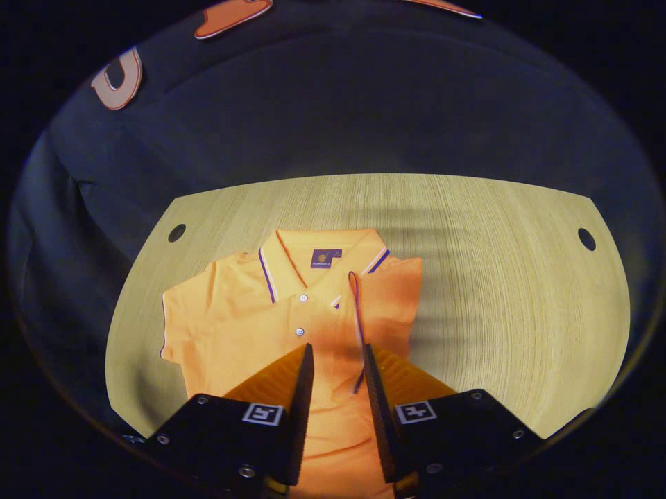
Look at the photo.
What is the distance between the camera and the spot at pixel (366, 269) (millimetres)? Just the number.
265
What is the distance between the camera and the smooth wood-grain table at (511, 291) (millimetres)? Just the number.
210
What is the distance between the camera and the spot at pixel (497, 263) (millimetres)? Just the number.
240
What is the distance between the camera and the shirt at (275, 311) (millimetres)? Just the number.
252
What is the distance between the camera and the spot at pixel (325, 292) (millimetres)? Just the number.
257
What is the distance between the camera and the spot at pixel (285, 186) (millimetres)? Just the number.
421
